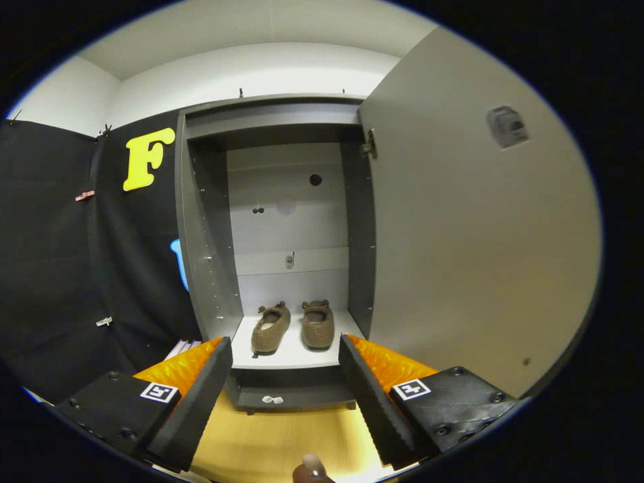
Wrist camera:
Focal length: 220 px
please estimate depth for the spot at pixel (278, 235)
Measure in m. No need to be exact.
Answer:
0.65 metres
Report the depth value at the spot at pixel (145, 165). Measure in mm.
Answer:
671 millimetres
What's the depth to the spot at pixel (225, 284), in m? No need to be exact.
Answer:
0.53 metres
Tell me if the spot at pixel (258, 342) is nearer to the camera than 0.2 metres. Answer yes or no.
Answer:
no
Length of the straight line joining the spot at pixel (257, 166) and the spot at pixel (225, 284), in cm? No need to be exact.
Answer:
41 centimetres
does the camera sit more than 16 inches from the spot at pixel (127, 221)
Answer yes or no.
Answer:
yes
